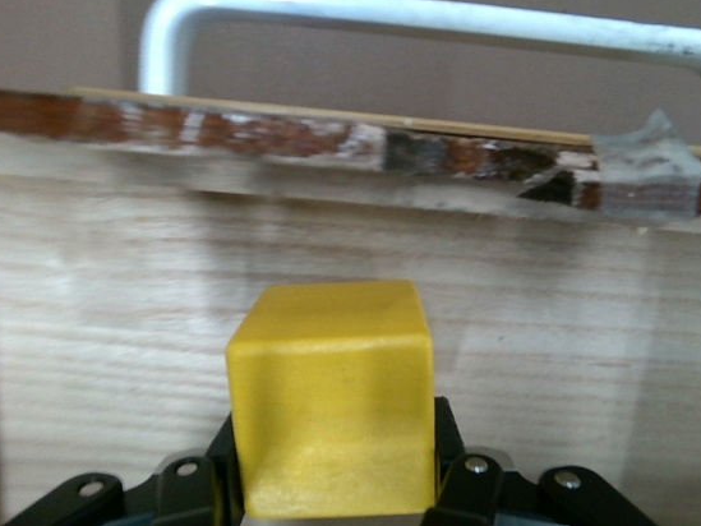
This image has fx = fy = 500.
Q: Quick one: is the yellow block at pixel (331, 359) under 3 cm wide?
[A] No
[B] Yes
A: [A] No
